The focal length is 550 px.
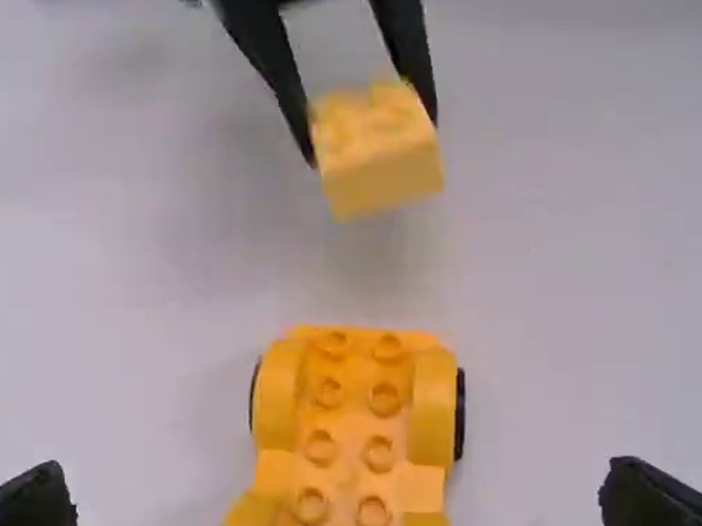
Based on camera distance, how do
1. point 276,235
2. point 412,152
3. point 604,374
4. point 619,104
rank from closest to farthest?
point 412,152 → point 604,374 → point 276,235 → point 619,104

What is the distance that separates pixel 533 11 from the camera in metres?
0.331

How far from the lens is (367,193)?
0.157 meters

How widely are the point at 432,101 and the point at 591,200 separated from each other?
10.0cm

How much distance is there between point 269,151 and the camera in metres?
0.273

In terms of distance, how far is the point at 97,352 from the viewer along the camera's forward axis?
0.679 feet

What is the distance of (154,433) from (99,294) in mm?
72

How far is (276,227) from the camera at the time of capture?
0.240m

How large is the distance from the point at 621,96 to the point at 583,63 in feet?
0.105

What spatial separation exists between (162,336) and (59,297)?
0.055 m

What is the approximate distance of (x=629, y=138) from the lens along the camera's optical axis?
256mm

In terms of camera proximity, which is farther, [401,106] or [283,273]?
[283,273]

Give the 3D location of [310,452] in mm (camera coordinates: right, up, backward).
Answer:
(-12, -53, -152)

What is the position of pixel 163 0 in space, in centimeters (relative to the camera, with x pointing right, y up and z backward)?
(-13.1, 18.3, -38.7)

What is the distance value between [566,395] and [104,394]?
6.36 inches

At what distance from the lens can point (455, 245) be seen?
0.738 ft

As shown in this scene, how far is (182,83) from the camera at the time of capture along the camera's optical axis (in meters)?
0.318

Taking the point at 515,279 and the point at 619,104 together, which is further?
the point at 619,104

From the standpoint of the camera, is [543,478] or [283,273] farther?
[283,273]

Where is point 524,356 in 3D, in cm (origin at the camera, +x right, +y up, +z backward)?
(6.0, -3.3, -19.1)

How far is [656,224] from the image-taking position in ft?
0.731

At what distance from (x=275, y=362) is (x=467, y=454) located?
6.8cm

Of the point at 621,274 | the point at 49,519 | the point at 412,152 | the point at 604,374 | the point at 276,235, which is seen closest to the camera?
the point at 49,519
